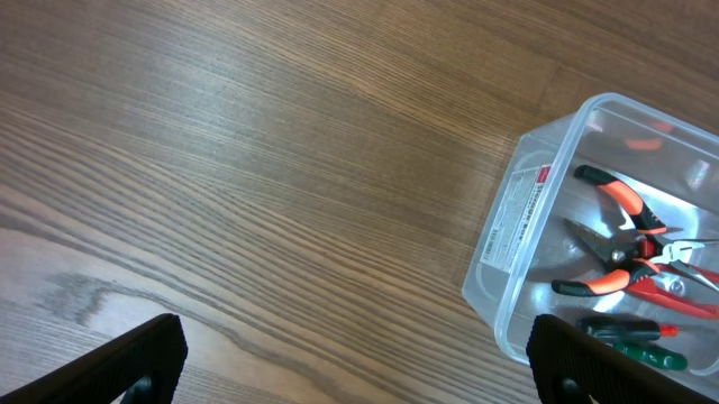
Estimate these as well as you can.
Is the gripper going to be short of the container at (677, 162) even after moving 10 cm in the direction it points?
Answer:
yes
Left of the end effector or right of it, where's the pliers at (637, 265)?
Answer:
right
For the fingers to point straight at the green-handled screwdriver at (663, 358), how much horizontal and vertical travel is needed (centimetres)? Round it.
Answer:
28 right; 21 down
In the approach direction, what's the distance between the fingertips and the pliers at (637, 265) (centimetres)? Round it.
Answer:
19
you're the gripper. is the label less than 50 cm from your fingertips?
Answer:
yes
how far do the fingers have to go forward to get to the green-handled screwdriver at (663, 358)
(in centimetres) Round it.
Answer:
17
